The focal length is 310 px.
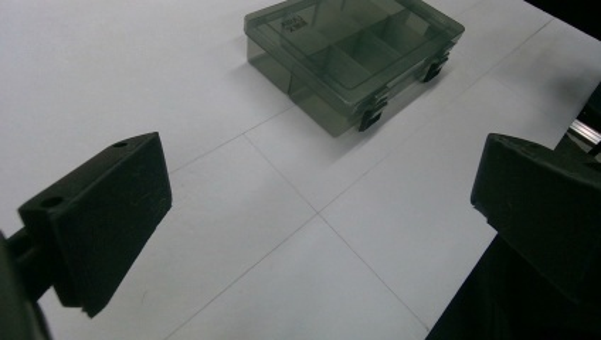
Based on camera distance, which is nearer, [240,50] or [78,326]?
[78,326]

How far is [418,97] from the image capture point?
0.329 metres

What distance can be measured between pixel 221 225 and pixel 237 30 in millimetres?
228

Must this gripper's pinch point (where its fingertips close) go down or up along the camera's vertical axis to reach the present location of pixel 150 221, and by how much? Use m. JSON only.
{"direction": "down", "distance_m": 0.018}

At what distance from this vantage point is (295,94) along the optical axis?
280 mm

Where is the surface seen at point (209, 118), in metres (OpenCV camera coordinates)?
(-0.078, -0.044, 0.263)

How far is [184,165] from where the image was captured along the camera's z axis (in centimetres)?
23.4

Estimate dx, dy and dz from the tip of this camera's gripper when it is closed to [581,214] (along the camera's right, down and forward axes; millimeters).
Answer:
(53, 14, -45)

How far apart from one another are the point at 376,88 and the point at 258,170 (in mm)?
117

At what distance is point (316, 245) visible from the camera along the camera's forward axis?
218mm

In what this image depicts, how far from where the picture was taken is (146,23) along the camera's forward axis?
31.4 cm

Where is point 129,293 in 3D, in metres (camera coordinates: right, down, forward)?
(-0.101, 0.073, 0.180)

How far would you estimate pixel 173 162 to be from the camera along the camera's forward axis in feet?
0.765

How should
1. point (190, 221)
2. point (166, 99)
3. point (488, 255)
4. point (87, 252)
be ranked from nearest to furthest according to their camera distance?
point (87, 252) → point (190, 221) → point (488, 255) → point (166, 99)

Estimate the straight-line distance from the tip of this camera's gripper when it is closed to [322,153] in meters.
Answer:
0.157

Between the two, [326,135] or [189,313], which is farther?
[326,135]

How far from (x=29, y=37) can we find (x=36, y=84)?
0.061 metres

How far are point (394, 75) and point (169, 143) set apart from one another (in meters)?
0.196

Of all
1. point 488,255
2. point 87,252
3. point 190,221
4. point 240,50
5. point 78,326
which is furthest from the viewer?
point 240,50

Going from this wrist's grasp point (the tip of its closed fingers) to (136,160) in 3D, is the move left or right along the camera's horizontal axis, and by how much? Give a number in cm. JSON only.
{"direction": "left", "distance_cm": 4.5}

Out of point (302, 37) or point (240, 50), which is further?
point (240, 50)

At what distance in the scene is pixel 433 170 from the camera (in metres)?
0.276

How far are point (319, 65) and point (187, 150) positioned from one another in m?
0.127

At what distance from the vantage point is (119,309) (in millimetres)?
175

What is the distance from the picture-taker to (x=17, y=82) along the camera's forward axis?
0.245 m

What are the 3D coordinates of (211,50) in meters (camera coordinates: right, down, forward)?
(-0.090, -0.121, 0.310)

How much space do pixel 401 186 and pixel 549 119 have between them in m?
0.231
